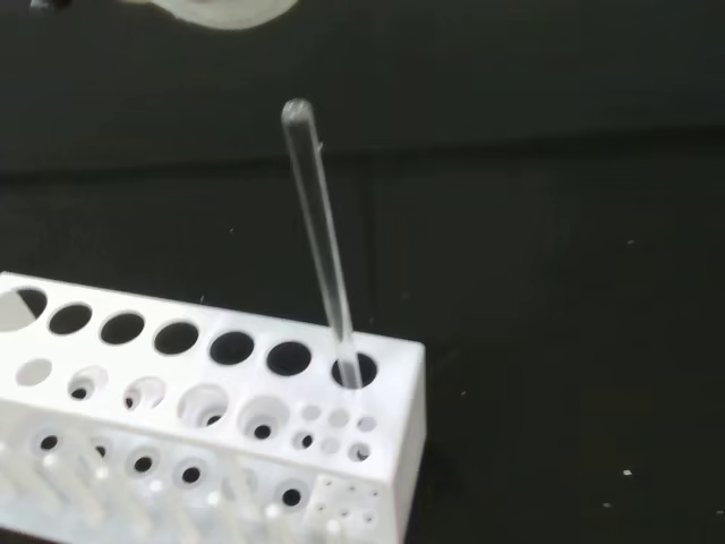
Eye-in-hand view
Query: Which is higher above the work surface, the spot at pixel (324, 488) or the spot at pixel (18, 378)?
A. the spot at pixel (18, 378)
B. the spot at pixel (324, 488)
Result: A
